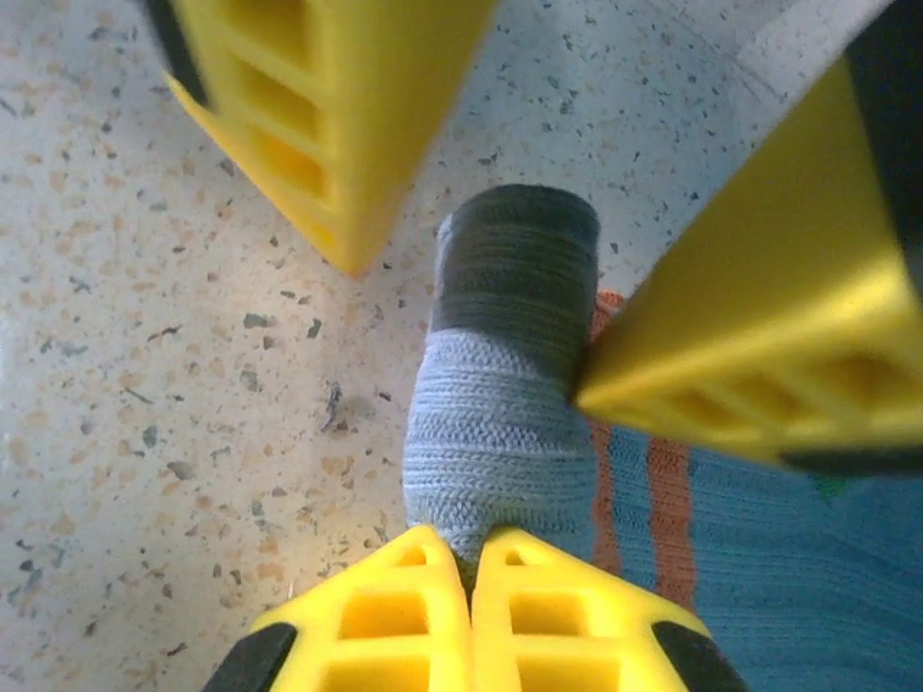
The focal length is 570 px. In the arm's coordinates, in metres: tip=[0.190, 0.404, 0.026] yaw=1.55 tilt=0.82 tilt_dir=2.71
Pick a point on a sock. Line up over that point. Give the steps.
Sock: pixel (498, 450)
Where the gripper would land: (437, 554)
Error right in the image ≈ -0.001 m
Error up in the image ≈ 0.017 m
Image right, in the arm's axes = (cos(yaw), sin(yaw)) = (cos(1.55), sin(1.55)) = (0.021, 1.000)
Image up, in the arm's axes = (-sin(yaw), cos(yaw)) = (-1.000, 0.021)
Move = error right * image right + error up * image up = -0.001 * (0.021, 1.000) + 0.017 * (-1.000, 0.021) = (-0.017, -0.001) m
New position = tip + move = (0.190, 0.404) + (-0.017, -0.001) = (0.173, 0.403) m
Length of the move = sqrt((-0.017)^2 + (-0.001)^2) = 0.017 m
Lined up before the move (within 0.02 m)? 0.017 < 0.02, so yes
